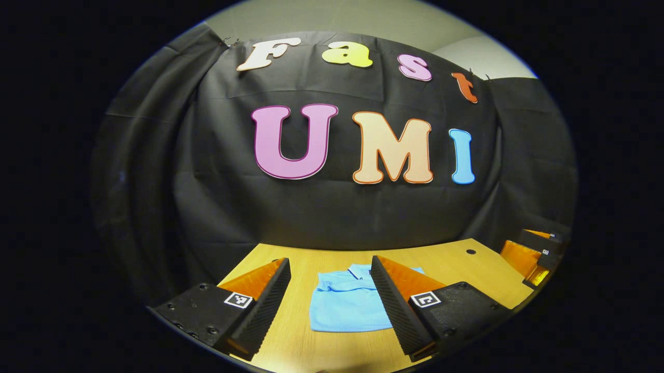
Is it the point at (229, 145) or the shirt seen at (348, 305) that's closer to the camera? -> the shirt seen at (348, 305)
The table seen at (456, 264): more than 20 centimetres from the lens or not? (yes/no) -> yes
